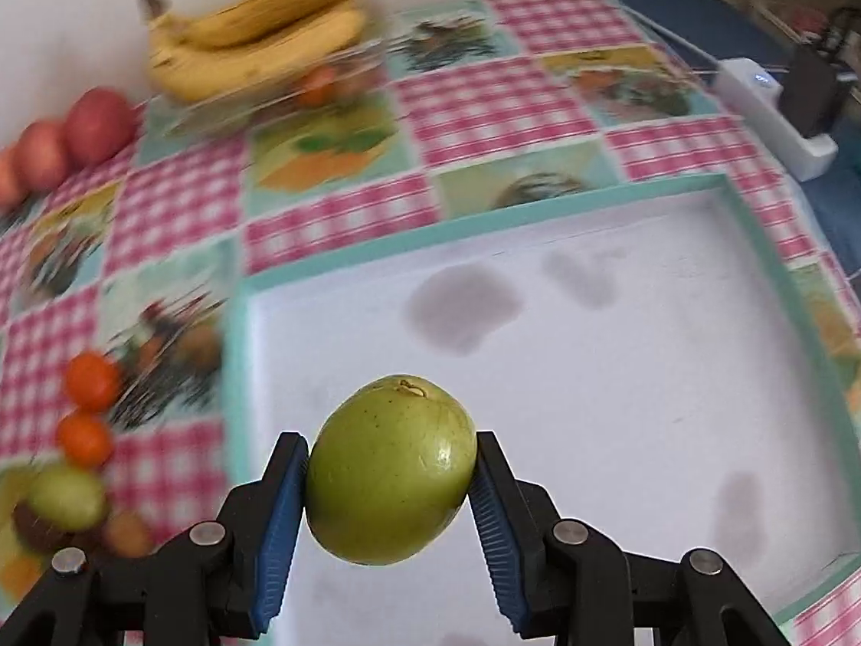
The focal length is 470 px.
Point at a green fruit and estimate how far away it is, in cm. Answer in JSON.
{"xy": [391, 467], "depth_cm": 9.6}
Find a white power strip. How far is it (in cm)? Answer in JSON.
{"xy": [744, 86], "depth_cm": 25.2}
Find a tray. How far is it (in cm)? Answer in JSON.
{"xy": [633, 339], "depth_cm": 21.5}
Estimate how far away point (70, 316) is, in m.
0.30
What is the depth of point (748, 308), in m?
0.21
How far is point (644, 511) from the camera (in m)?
0.18
